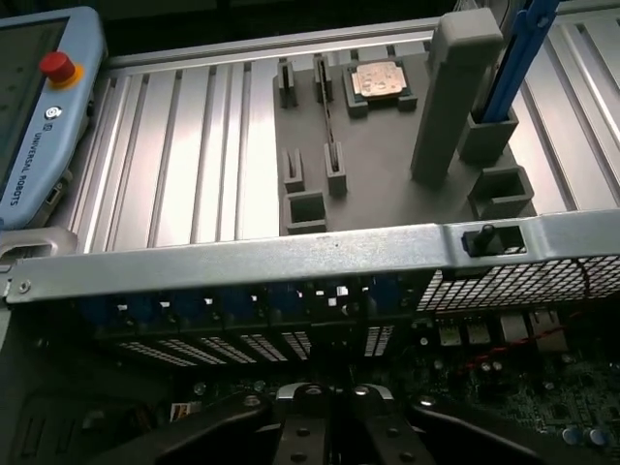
camera-nearest of point (26, 103) and point (106, 396) - point (106, 396)
point (527, 21) or point (93, 65) in front - point (527, 21)
depth at point (511, 223) - 13.1 centimetres
point (393, 267) distance to camera - 12.8 centimetres
sensor-to-point (139, 174) distance - 37.5 centimetres
